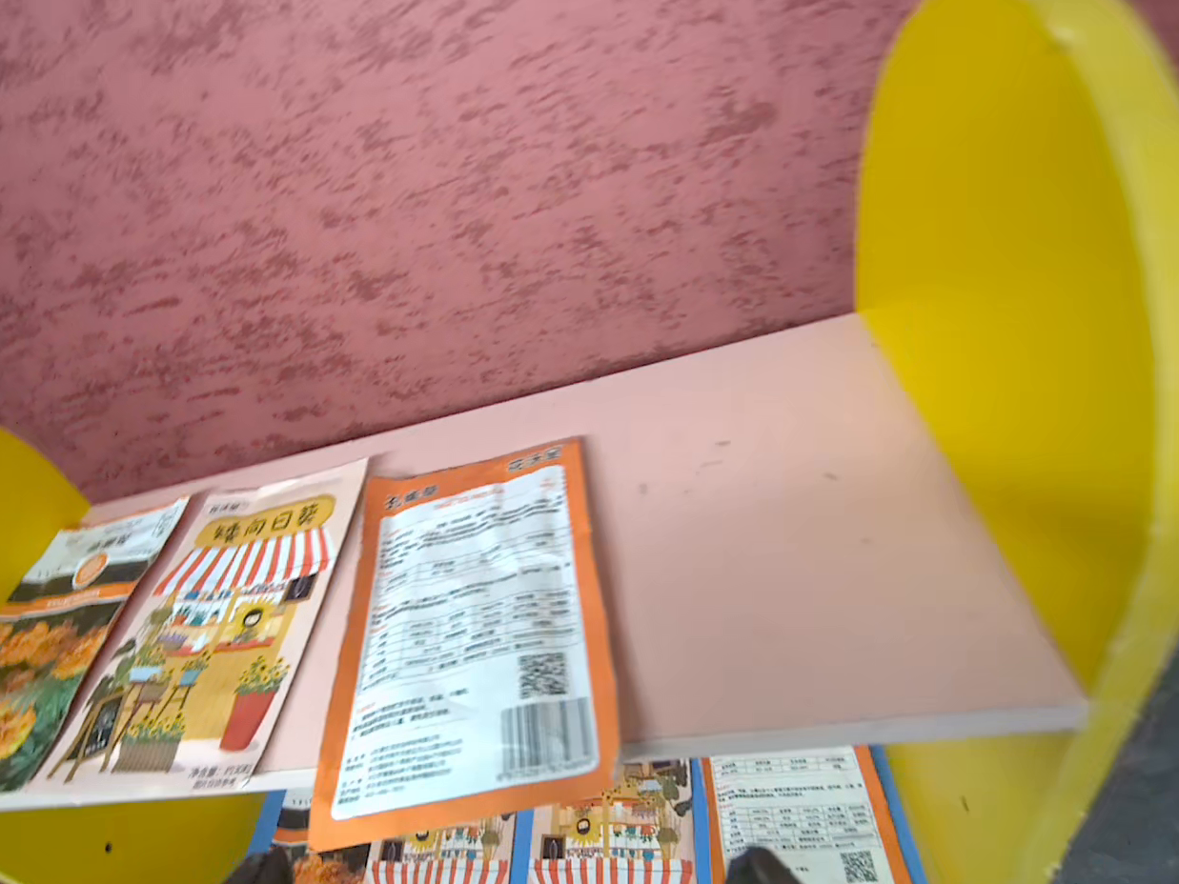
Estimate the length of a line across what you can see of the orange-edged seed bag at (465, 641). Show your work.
True size: about 10.8 cm
Edges: (340, 660), (608, 620)
Size in pixels = sqrt((608 - 340)^2 + (660 - 620)^2) = 271 px
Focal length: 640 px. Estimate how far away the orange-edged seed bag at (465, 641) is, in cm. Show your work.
Depth = focal length * true size / size in pixels = 640 * 10.8 / 271 = 25.5 cm
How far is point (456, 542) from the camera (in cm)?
28.5
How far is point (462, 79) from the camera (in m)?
0.396
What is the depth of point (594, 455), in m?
0.301
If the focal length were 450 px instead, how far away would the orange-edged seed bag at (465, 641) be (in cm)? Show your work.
Depth = focal length * true size / size in pixels = 450 * 10.8 / 271 = 17.9 cm
